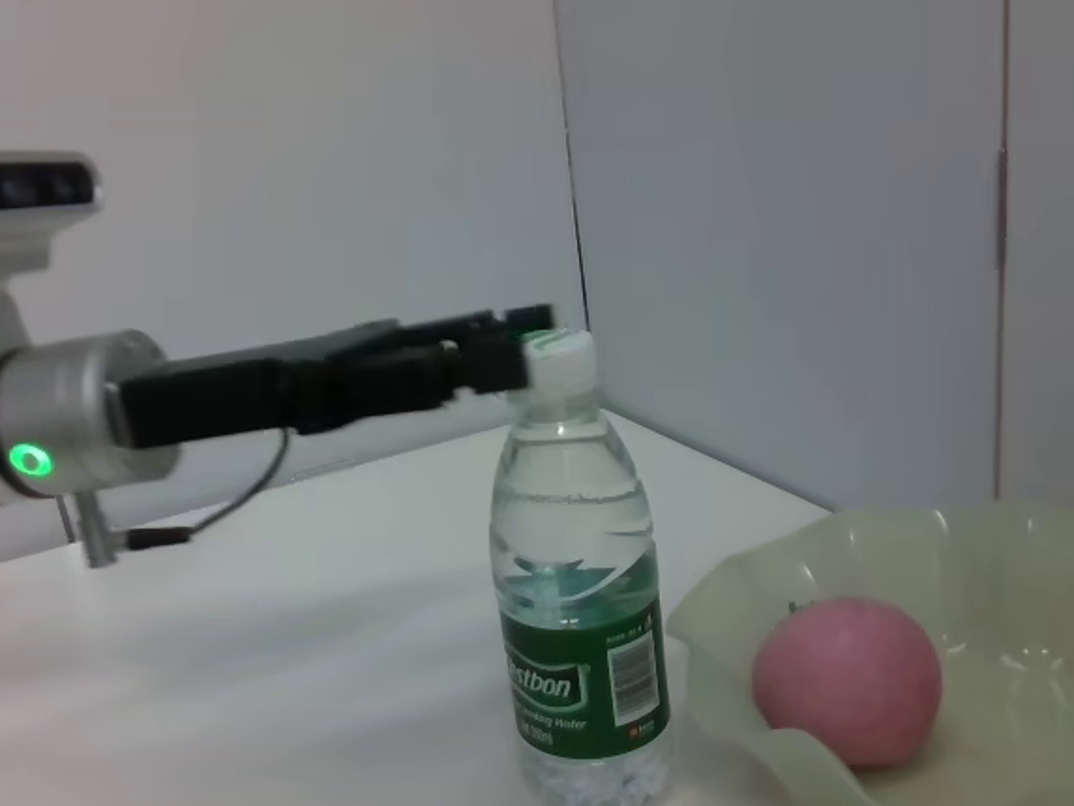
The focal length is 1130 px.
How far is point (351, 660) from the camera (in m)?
0.568
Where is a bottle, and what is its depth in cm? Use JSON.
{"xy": [572, 523], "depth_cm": 38.6}
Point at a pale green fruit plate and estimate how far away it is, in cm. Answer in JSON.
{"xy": [984, 576], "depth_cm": 48.3}
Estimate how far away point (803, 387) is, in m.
0.646
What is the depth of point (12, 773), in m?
0.513
